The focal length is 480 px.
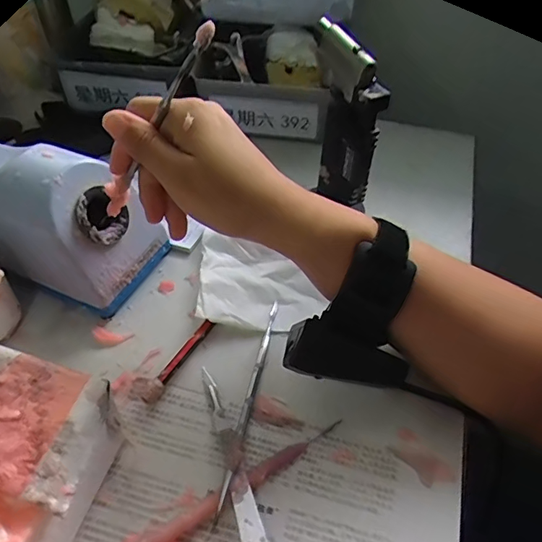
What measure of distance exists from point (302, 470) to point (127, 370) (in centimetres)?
13.3

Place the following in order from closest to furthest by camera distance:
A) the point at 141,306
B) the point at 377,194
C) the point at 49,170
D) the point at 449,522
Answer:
1. the point at 449,522
2. the point at 49,170
3. the point at 141,306
4. the point at 377,194

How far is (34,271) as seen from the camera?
1.150 ft

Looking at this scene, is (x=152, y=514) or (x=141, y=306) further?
(x=141, y=306)

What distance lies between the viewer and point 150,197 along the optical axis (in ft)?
0.989

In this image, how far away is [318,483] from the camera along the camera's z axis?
0.911 feet

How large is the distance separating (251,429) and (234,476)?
0.037 m

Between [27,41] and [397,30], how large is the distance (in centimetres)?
40.8

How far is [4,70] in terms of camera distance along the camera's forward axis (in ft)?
1.795

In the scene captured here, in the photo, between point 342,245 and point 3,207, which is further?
point 3,207

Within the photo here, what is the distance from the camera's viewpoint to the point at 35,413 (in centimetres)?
23.6

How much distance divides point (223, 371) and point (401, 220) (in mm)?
269

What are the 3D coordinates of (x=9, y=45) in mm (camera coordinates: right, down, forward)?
(-293, -253, 539)

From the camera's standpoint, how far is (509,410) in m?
0.296

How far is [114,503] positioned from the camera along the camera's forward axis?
0.267m

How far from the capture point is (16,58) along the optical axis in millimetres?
545

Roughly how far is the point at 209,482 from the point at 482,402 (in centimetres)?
17.3

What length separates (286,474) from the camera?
0.280m

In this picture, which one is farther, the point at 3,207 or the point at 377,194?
the point at 377,194

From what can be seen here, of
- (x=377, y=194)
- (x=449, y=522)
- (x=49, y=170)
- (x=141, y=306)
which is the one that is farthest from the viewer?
(x=377, y=194)

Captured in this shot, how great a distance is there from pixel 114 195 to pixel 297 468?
8.19 inches

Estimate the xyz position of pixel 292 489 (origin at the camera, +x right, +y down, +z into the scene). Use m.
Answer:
(0.012, 0.125, 0.275)

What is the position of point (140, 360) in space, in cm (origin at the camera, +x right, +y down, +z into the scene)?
(-9.0, 6.2, 33.2)
